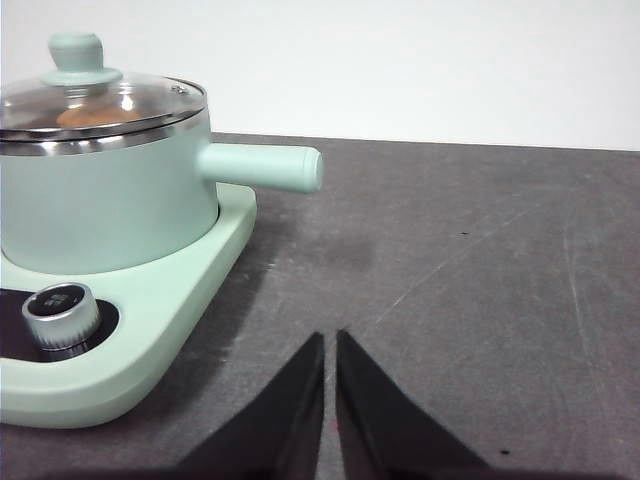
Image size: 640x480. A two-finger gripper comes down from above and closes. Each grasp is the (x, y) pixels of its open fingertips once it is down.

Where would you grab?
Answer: [[5, 343], [119, 304]]

